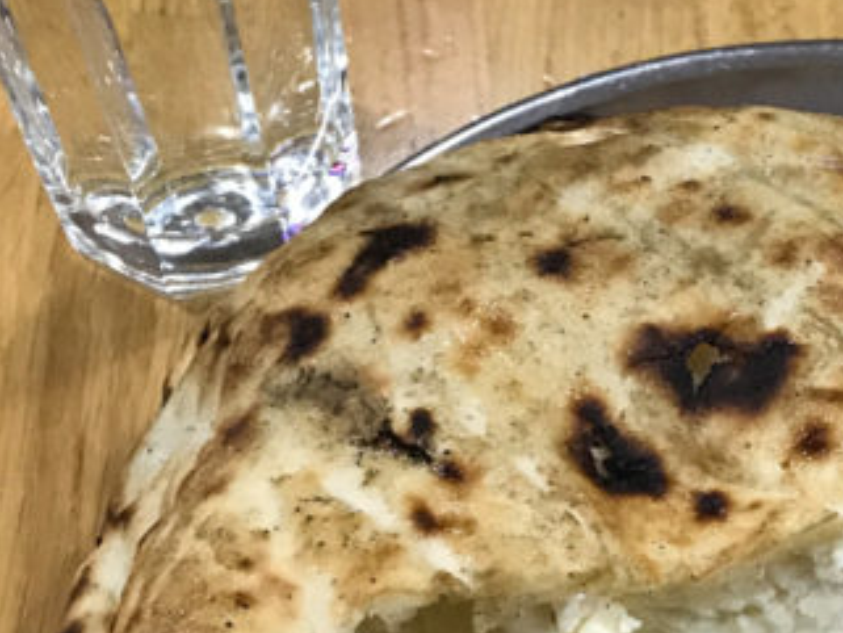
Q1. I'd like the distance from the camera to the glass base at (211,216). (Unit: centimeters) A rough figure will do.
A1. The glass base at (211,216) is at a depth of 59 cm.

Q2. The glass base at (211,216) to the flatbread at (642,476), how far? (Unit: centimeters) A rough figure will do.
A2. The real-world distance between the glass base at (211,216) and the flatbread at (642,476) is approximately 15 cm.

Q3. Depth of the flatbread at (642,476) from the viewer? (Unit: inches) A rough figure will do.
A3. The depth of the flatbread at (642,476) is 19 in.

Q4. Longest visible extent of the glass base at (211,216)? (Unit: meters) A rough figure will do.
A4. The object referred to as the glass base at (211,216) is roughly 0.06 m long.

